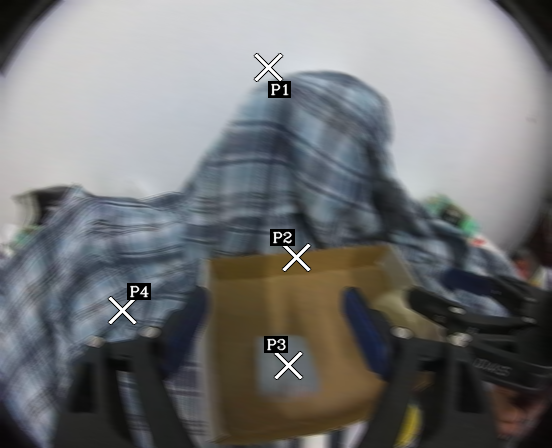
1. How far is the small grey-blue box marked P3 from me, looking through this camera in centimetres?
16
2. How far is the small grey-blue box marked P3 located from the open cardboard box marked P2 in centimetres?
12
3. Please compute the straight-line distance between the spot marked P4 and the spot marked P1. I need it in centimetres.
35
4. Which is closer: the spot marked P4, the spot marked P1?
spot marked P4
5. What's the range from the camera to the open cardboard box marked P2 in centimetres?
23
